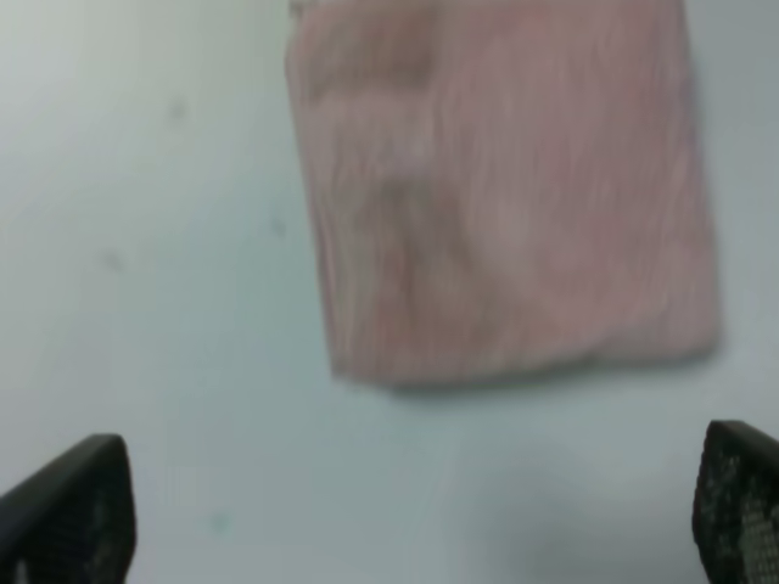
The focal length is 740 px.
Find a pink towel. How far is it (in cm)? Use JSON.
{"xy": [499, 183], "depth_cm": 28.4}
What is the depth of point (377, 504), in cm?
36.1
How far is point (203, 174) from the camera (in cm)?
34.0
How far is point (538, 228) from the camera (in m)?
0.284
